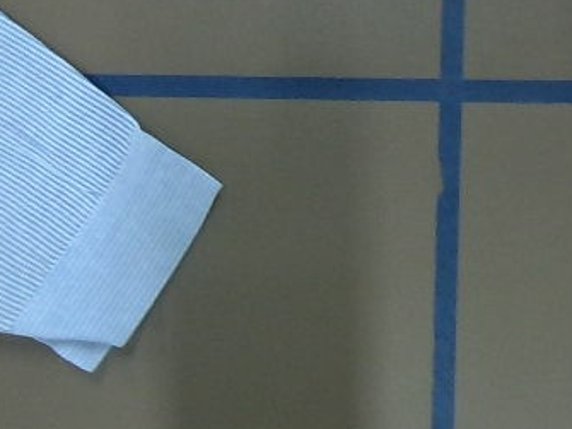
> Estimate how far from the lens the spot at 403,212 is.
0.340m
> Compute the depth of the spot at 379,380 in camera coordinates.
0.344m
> What's the distance to the spot at 72,397 from the camera position?
0.374m
> Measure how far the spot at 403,212 and the spot at 72,397 are from each other.
0.172m
> How far do you reckon the spot at 270,17 is from the spot at 98,207?
0.115m
> what depth is the spot at 175,28 at
0.360m
> Along the viewing direction, how far away is the spot at 332,399?
0.349m
